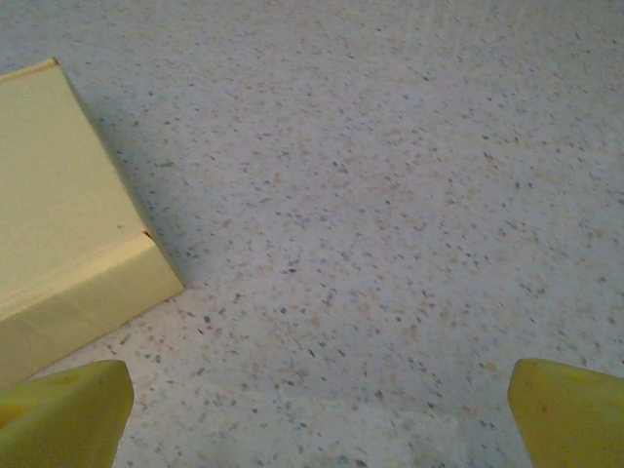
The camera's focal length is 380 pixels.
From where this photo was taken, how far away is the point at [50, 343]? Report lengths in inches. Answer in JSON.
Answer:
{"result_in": 5.7}
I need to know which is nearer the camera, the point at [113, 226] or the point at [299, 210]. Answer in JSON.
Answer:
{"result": "point at [113, 226]"}
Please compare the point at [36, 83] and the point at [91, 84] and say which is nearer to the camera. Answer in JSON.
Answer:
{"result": "point at [36, 83]"}
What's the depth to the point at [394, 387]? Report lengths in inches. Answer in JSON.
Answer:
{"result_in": 5.8}
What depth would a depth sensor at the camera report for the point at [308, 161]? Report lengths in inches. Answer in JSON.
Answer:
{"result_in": 8.7}
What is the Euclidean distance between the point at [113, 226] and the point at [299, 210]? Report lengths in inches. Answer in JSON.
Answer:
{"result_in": 3.5}
